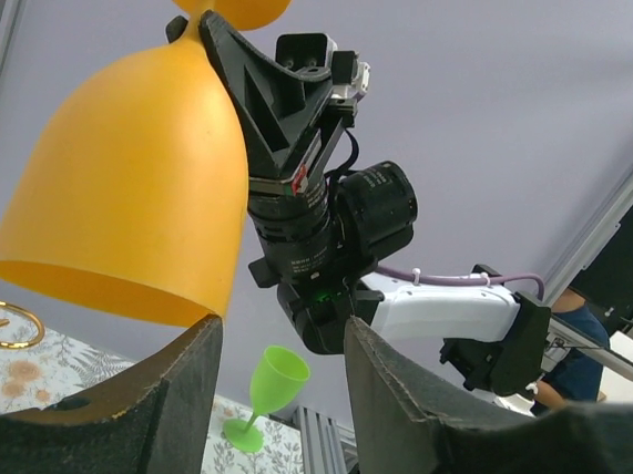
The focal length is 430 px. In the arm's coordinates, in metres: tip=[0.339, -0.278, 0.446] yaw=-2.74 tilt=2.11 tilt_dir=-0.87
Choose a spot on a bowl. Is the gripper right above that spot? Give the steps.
Bowl: pixel (132, 188)
Spot straight below the gripper: below the image
Gap right in the image ≈ -0.058 m
Gap up in the image ≈ -0.012 m (measured parallel to the ground, though from here the point appears above the landing spot)
Image right, in the arm's axes = (cos(yaw), sin(yaw)) = (cos(-2.74), sin(-2.74)) = (-0.920, -0.391)
Image up, in the arm's axes = (-sin(yaw), cos(yaw)) = (0.391, -0.920)
Move = gap right · image right + gap up · image up = -0.058 · (-0.920, -0.391) + (-0.012) · (0.391, -0.920) = (0.049, 0.034) m
Goal = tip + move = (0.339, -0.278) + (0.049, 0.034) = (0.388, -0.244) m
Length of the move = √(0.049² + 0.034²) = 0.060 m
Lined up (within 0.02 m)? 0.060 ≥ 0.02, so no
